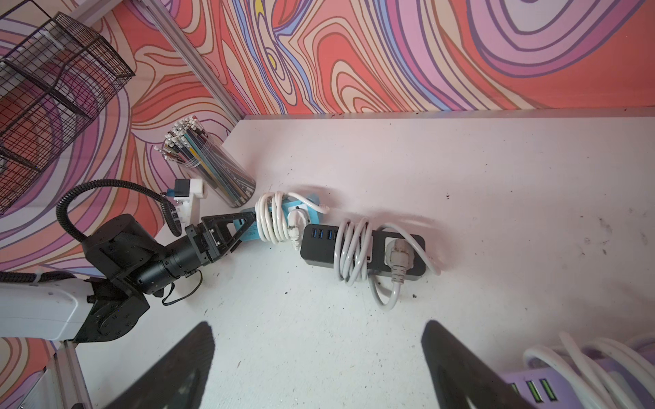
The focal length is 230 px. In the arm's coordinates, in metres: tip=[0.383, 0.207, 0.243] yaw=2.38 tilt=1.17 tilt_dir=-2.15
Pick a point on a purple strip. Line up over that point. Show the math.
Purple strip: pixel (567, 385)
Going straight down, the gripper lands at: (395, 375)
Error right in the image ≈ 0.128 m
Error up in the image ≈ -0.011 m
Image right, in the arm's axes = (cos(yaw), sin(yaw)) = (cos(2.38), sin(2.38)) = (-0.724, 0.690)
Image up, in the arm's axes = (-sin(yaw), cos(yaw)) = (-0.690, -0.724)
Move = error right × image right + error up × image up = 0.128 × (-0.724, 0.690) + (-0.011) × (-0.690, -0.724) = (-0.085, 0.096) m
Goal = tip + move = (0.383, 0.207) + (-0.085, 0.096) = (0.298, 0.303) m
Length of the move = √((-0.085)² + 0.096²) = 0.128 m
Lined up before moving (within 0.02 m)? 0.128 ≥ 0.02, so no
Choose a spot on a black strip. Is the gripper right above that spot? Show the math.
Black strip: pixel (319, 244)
Going straight down, the gripper lands at: (395, 375)
Error right in the image ≈ -0.064 m
Error up in the image ≈ 0.134 m
Image right, in the arm's axes = (cos(yaw), sin(yaw)) = (cos(2.38), sin(2.38)) = (-0.724, 0.690)
Image up, in the arm's axes = (-sin(yaw), cos(yaw)) = (-0.690, -0.724)
Move = error right × image right + error up × image up = -0.064 × (-0.724, 0.690) + 0.134 × (-0.690, -0.724) = (-0.046, -0.141) m
Goal = tip + move = (0.383, 0.207) + (-0.046, -0.141) = (0.337, 0.066) m
Length of the move = √((-0.046)² + (-0.141)²) = 0.148 m
Lined up (within 0.02 m)? 0.148 ≥ 0.02, so no
